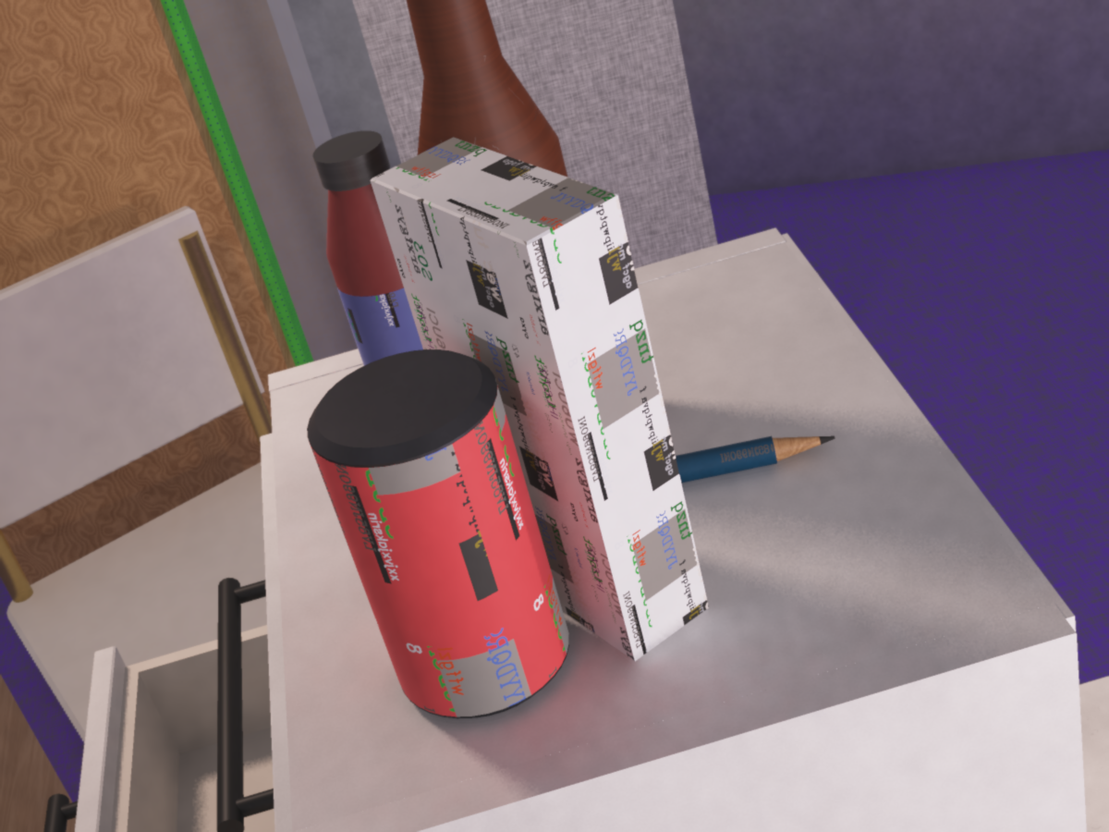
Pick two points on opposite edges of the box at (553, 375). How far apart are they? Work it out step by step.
Real size ≈ 19.1 cm
Edge pixels: (481, 147), (641, 655)
Apparent size = √((641 - 481)² + (655 - 147)²) = 533 px
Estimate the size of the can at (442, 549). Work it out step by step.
Real size ≈ 13.2 cm
Edge pixels: (387, 357), (489, 714)
Apparent size = √((489 - 387)² + (714 - 357)²) = 371 px
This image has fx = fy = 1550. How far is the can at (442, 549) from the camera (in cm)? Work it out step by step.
Depth = focal length · real size / apparent size = 1550 · 13.2 / 371 = 55.1 cm
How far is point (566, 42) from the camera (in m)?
2.083
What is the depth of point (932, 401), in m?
2.736
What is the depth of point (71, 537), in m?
2.356
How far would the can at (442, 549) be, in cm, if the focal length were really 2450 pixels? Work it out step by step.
Depth = focal length · real size / apparent size = 2450 · 13.2 / 371 = 87.2 cm
